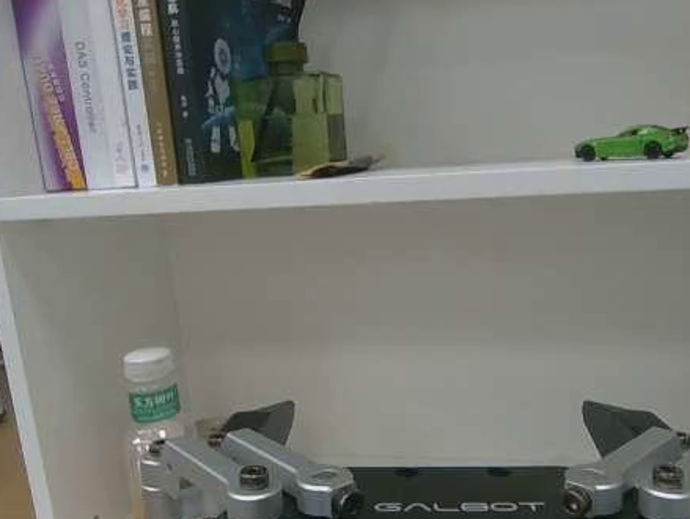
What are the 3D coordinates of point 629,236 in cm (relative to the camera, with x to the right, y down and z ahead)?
(29.6, -2.4, 61.5)

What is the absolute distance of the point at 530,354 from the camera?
66.6 cm

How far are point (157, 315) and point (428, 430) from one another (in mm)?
342

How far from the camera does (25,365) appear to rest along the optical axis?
550 mm

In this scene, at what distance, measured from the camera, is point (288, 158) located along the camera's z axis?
56.7cm

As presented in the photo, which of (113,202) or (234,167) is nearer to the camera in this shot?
(113,202)

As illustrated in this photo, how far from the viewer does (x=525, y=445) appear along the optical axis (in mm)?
686

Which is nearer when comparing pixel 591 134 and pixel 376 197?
pixel 376 197

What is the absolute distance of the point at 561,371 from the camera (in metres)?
0.660

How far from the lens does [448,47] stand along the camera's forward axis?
630 millimetres

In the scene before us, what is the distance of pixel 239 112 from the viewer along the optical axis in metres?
0.570

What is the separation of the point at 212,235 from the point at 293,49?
0.883ft

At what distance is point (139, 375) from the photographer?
1.774ft

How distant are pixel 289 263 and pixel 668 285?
0.416 metres

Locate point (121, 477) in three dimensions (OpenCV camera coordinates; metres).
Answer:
(-0.231, 0.227, 0.663)

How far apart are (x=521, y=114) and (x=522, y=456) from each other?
0.383 meters

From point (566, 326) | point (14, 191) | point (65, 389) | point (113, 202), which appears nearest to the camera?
point (113, 202)

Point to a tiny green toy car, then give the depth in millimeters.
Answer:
(632, 142), 429 millimeters
